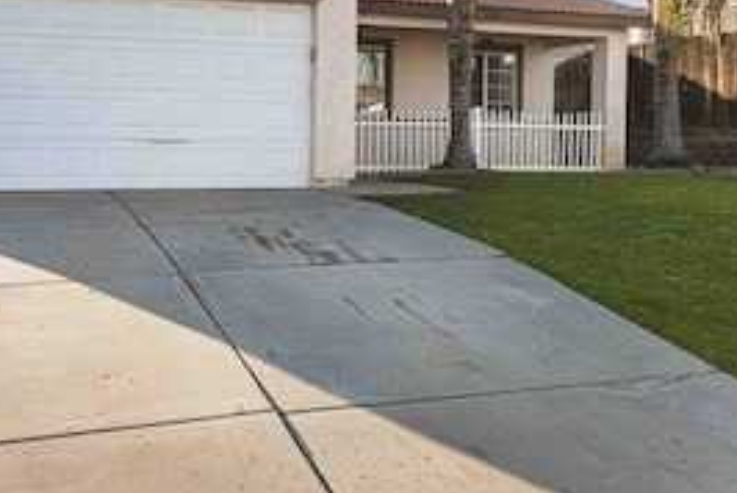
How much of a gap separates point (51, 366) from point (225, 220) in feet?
13.2

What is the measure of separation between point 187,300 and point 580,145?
39.7ft

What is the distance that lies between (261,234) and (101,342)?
3070mm

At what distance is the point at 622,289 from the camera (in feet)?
21.8

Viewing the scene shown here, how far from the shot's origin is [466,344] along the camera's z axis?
543 centimetres

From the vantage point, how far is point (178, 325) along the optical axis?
17.5ft

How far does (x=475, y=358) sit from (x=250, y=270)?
82.9 inches

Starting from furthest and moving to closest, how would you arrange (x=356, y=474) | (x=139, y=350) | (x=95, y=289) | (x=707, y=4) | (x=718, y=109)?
1. (x=718, y=109)
2. (x=707, y=4)
3. (x=95, y=289)
4. (x=139, y=350)
5. (x=356, y=474)

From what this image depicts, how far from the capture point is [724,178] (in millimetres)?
14856

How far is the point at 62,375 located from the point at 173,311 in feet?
3.85

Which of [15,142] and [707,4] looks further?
[707,4]

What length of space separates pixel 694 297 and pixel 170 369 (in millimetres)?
3825

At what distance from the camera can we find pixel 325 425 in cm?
416

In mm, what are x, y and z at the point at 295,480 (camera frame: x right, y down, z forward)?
(-316, 920, 3642)

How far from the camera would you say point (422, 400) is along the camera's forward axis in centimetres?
456

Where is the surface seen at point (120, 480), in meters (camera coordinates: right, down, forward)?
(-0.99, 0.91, 3.49)

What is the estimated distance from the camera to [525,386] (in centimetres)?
488

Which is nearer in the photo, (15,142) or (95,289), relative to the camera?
(95,289)

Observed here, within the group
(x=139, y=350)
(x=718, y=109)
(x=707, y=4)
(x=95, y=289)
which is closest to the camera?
(x=139, y=350)

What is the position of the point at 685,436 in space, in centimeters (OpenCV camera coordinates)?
(143, 84, 445)

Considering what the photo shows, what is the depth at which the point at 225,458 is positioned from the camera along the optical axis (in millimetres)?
3758

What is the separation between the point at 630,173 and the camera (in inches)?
628
